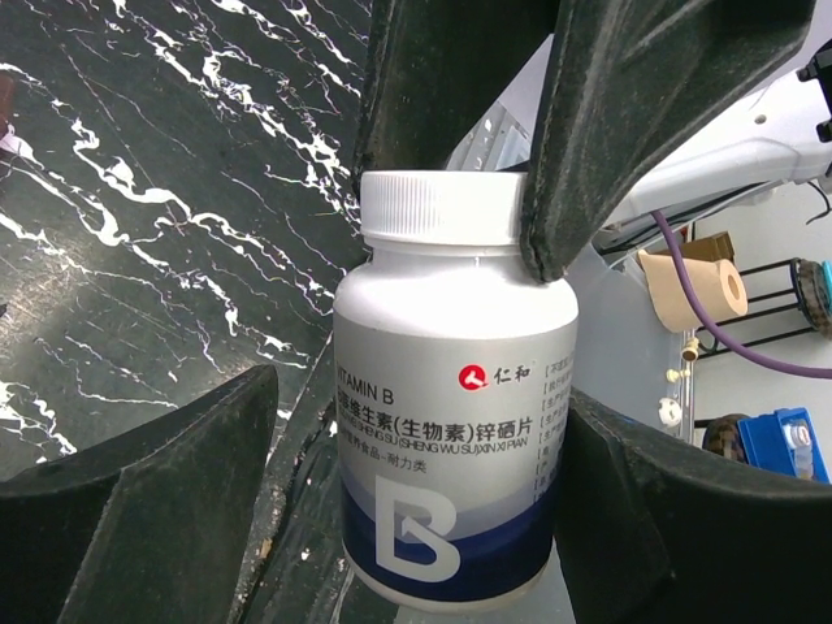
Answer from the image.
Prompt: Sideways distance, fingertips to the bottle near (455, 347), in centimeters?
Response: right 1.0 cm

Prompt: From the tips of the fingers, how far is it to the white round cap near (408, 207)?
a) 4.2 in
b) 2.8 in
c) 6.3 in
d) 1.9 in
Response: b

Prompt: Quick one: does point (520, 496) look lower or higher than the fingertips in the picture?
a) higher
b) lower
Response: b

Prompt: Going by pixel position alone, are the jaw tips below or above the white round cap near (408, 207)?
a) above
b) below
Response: b

